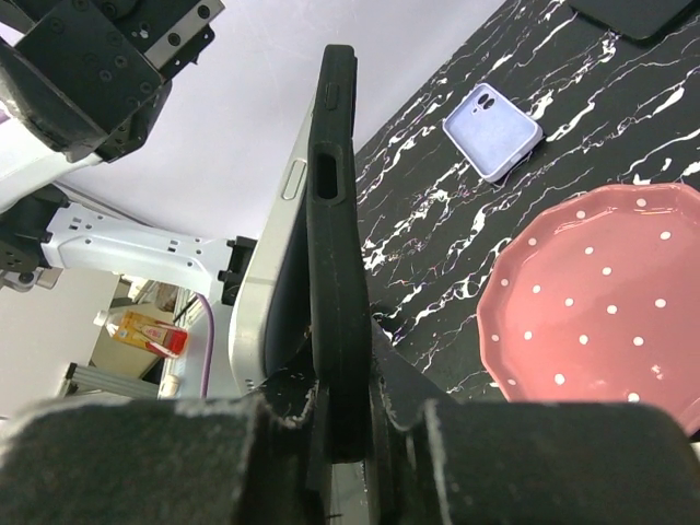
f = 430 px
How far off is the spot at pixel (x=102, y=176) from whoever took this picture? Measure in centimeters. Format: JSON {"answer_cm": 74.7}
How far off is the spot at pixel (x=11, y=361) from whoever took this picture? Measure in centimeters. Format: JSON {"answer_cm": 192.2}
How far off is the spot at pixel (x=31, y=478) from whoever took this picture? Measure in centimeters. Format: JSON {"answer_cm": 3.0}
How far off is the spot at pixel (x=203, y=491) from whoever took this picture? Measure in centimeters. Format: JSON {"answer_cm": 3.1}
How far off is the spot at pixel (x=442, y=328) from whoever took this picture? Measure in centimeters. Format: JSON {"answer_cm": 42.9}
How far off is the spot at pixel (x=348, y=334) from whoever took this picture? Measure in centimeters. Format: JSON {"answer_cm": 8.6}
